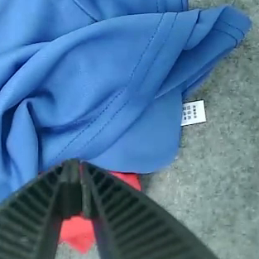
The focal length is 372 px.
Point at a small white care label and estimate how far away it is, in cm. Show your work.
Position in the image: (193, 112)
Edge pixels: (190, 101), (193, 124)
Span in the image = sqrt((193 - 190)^2 + (124 - 101)^2) = 23 px
Physical span: about 1.5 cm
Depth = focal length * physical span / span in the image = 372 * 1.5 / 23 = 24.3 cm
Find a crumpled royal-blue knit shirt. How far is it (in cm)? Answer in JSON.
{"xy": [42, 71], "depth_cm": 19.7}
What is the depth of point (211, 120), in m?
0.254
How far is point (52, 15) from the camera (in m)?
0.220
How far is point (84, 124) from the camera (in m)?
0.215
